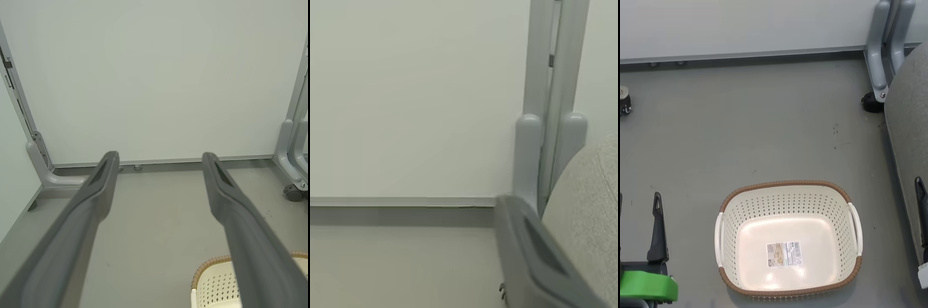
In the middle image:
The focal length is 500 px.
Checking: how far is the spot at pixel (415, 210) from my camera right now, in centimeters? 97.1
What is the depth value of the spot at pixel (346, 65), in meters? 0.758
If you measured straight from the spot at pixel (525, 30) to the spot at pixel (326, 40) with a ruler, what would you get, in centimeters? 29.6
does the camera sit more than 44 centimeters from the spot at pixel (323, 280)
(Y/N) Y
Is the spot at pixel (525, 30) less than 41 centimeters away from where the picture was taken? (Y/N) N
